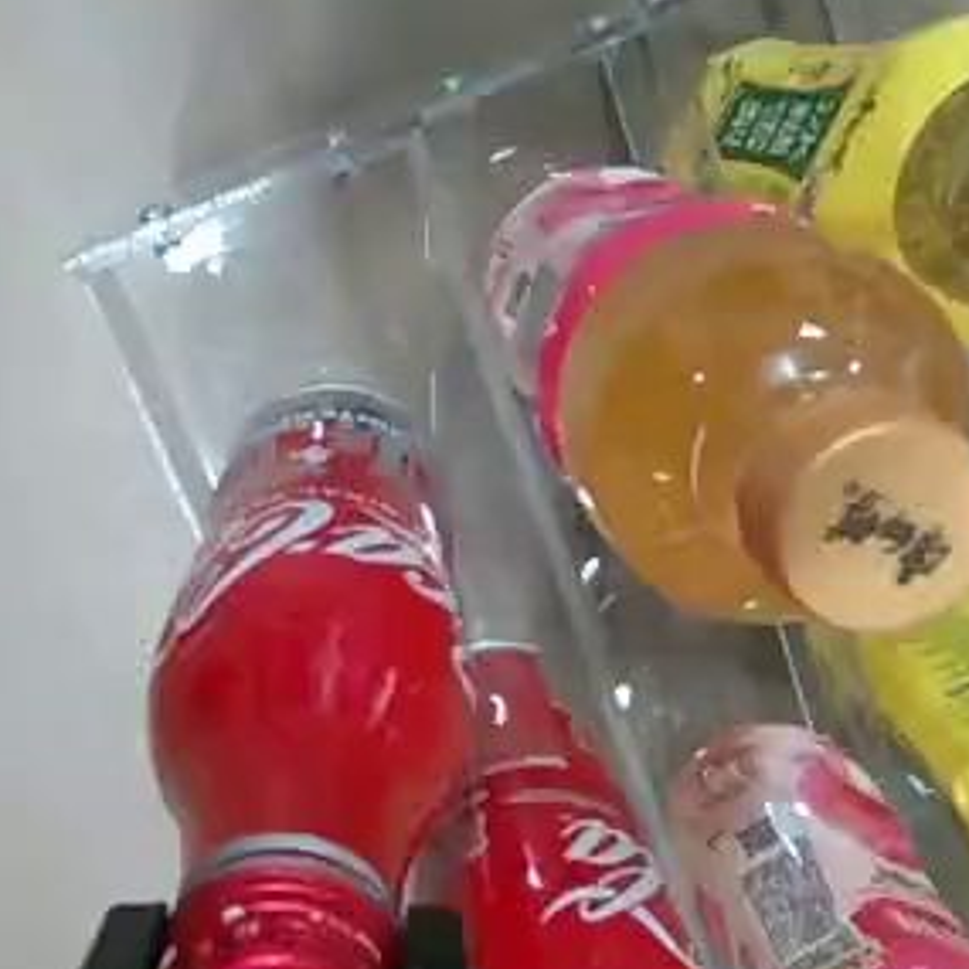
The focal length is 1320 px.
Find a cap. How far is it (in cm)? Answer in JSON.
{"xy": [872, 504], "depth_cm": 16.5}
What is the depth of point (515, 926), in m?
0.22
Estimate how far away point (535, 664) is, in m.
0.32
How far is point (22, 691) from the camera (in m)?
0.50
